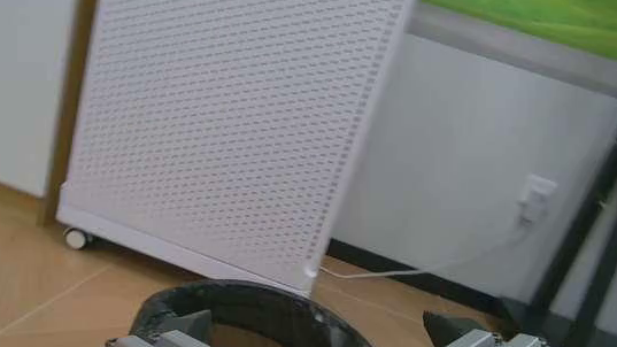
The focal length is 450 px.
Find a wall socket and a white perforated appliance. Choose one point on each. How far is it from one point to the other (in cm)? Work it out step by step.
Wall socket: pixel (539, 189), depth ≈ 125.6 cm
White perforated appliance: pixel (243, 47), depth ≈ 80.4 cm
Offset across the image ≈ 80.9 cm
Depth offset = 125.6 - 80.4 = 45.2 cm
Distance = √(offset across the image² + depth offset²) = √(80.9² + 45.2²) = 92.7 cm
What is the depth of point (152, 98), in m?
0.85
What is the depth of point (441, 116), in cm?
126.4
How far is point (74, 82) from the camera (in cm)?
91.0
